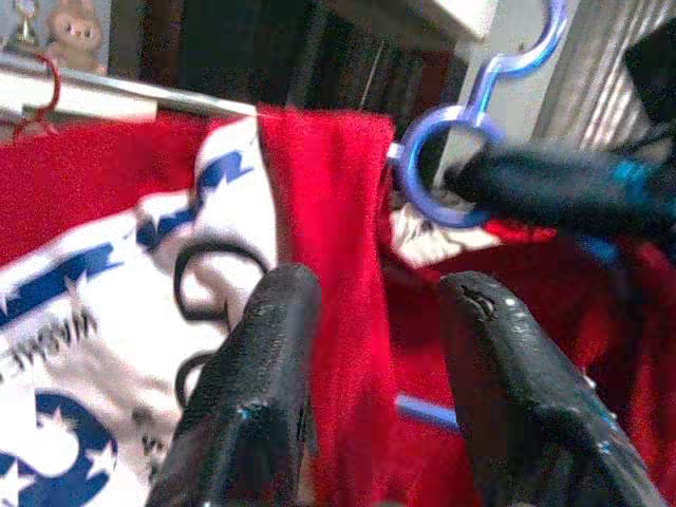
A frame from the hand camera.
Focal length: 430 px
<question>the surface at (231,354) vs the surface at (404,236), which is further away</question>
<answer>The surface at (404,236).</answer>
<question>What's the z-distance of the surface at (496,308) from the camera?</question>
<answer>7.5 centimetres.</answer>
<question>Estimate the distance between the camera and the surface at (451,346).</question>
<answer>8.8 centimetres.</answer>
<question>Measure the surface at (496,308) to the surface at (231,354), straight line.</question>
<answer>4.5 centimetres.</answer>
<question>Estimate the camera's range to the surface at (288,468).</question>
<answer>6.4 centimetres.</answer>
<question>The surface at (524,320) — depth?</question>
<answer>7.3 centimetres.</answer>
